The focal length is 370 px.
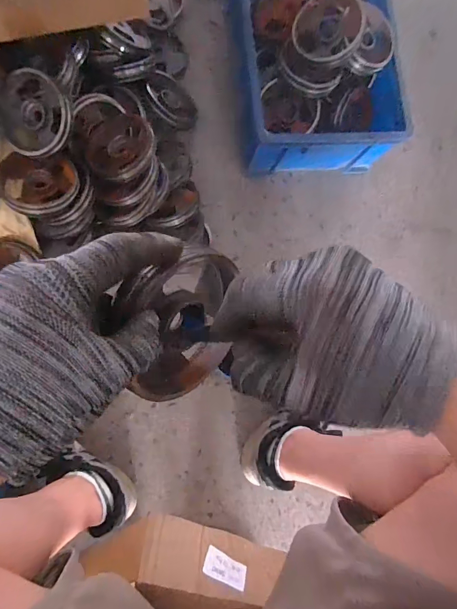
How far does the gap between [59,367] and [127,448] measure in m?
0.573

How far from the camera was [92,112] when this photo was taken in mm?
614

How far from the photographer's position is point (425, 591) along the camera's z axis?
0.324 meters

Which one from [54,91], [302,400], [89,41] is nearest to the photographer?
[302,400]

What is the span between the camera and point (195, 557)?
19.50 inches

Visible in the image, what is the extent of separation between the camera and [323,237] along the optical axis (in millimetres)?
797

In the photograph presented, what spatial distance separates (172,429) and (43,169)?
508 millimetres

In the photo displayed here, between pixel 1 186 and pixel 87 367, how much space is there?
0.543m

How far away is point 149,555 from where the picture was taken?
0.479 m

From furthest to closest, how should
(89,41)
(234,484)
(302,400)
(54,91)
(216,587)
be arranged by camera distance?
1. (234,484)
2. (89,41)
3. (54,91)
4. (216,587)
5. (302,400)

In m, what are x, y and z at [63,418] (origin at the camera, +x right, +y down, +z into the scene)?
(-0.078, 0.054, 0.172)

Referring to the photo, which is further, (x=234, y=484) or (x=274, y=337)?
(x=234, y=484)

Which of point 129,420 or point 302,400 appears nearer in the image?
point 302,400

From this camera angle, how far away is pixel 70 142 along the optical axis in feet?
2.004

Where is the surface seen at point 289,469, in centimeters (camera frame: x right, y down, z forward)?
(10.0, 27.1, 61.1)

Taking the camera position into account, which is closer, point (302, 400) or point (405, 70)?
point (302, 400)

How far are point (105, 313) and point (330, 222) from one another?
709mm

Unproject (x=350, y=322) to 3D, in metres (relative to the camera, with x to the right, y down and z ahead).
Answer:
(0.056, 0.008, 0.173)

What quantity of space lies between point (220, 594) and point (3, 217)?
2.066 ft

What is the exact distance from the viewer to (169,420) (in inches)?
27.66

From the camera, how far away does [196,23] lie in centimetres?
80.5

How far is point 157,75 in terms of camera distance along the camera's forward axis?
27.85 inches

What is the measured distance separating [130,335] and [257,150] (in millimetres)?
582
